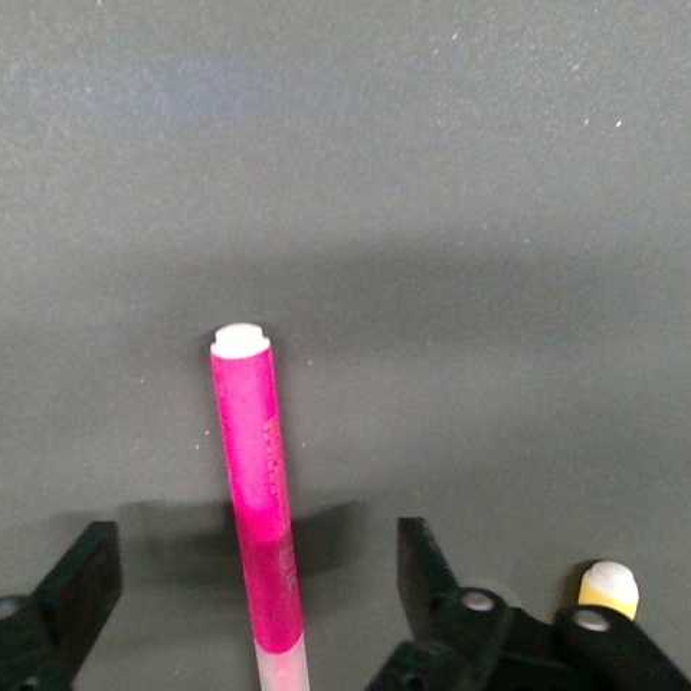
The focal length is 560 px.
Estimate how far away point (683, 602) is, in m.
0.187
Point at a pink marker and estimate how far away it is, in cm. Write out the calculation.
Location: (258, 477)
Opposite edges: (234, 511), (288, 504)
Size in pixels = √((288 − 234)² + (511 − 504)²) = 54 px
True size ≈ 1.5 cm
Distance from the camera = focal length × true size ÷ size in pixels = 560 × 1.5 ÷ 54 = 15.6 cm
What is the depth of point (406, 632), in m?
0.182
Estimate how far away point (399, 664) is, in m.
0.085
